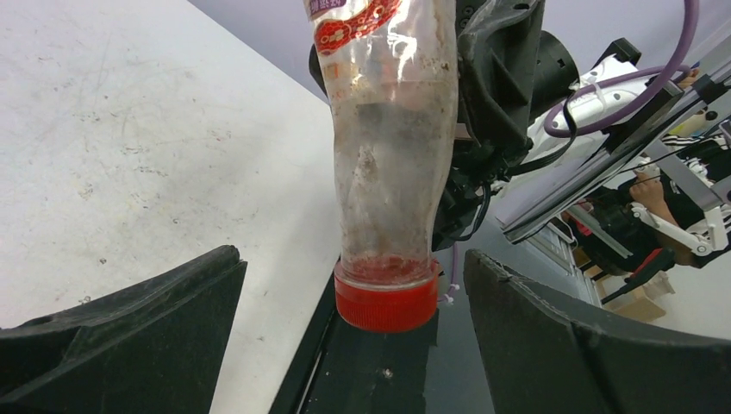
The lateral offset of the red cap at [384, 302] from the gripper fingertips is 1.3 centimeters right.
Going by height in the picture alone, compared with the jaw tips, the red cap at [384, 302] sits lower.
